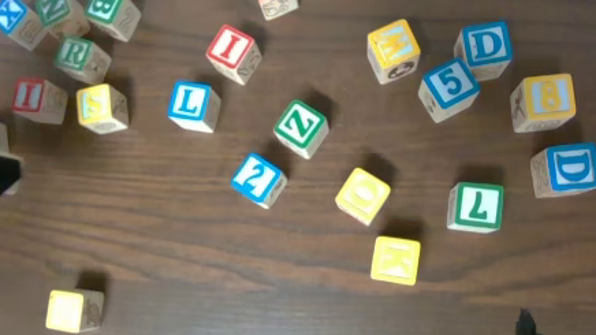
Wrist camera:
Determine whether the yellow cube at (394, 263) is narrower than 0.05 m. Format: JSON
Answer: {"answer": true}
open gripper how much for the blue-framed cube at (260, 181)? Measure in m. Format: JSON
Answer: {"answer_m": 0.036}
Is the yellow-topped cube at (103, 103) nearer to the camera than the yellow cube at (394, 263), or the other way round? Format: JSON
Answer: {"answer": "yellow cube"}
For a two-finger grasp, how wide is the yellow-topped cube at (103, 103)? Measure in m. Format: JSON
Answer: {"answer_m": 0.038}
Could you estimate how far the blue-framed cube at (260, 181) is from the camera? Measure in m. Format: JSON
Answer: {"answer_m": 0.330}
